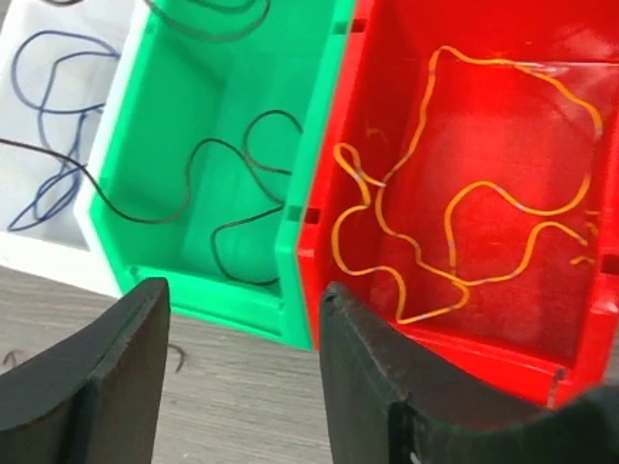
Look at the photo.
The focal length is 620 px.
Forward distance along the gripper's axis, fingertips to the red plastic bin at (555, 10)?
Something like 0.158 meters.

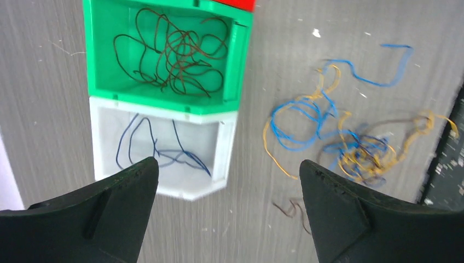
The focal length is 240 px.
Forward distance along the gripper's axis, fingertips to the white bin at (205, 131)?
Something like 0.155 meters.

